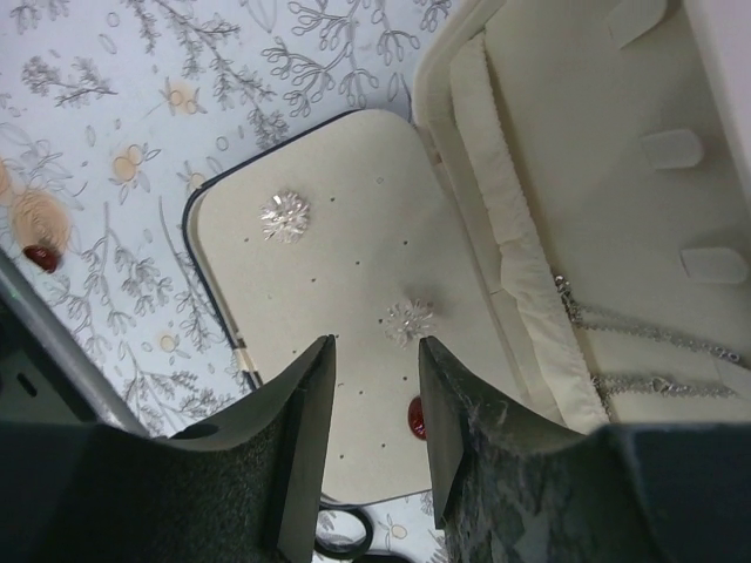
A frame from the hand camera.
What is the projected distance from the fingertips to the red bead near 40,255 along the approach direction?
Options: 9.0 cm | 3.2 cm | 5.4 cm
9.0 cm
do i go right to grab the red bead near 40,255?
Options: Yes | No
No
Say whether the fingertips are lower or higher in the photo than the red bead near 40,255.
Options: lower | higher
lower
